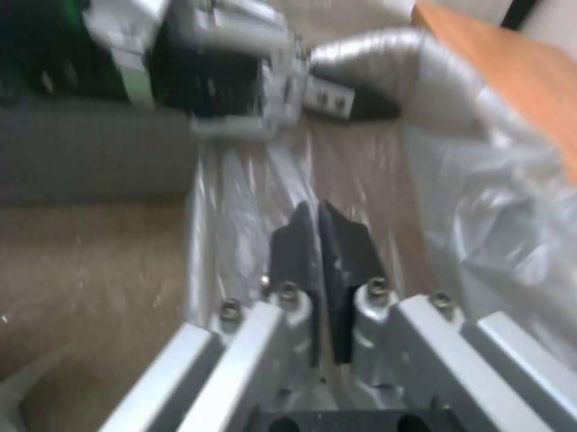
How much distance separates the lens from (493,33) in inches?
16.12

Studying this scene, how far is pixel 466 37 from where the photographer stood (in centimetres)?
36.2

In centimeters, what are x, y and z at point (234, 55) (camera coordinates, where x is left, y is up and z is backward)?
(3.1, 6.8, -16.3)

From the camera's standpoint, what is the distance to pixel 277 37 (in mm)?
163

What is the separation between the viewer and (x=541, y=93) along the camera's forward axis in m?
0.345

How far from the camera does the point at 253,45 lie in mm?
163

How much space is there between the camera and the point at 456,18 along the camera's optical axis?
39.0cm

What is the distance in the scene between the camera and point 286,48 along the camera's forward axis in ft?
0.546

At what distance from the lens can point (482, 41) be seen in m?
0.377

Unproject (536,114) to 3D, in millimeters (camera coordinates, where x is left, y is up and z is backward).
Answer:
(-266, 82, -309)

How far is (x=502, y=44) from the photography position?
394 millimetres
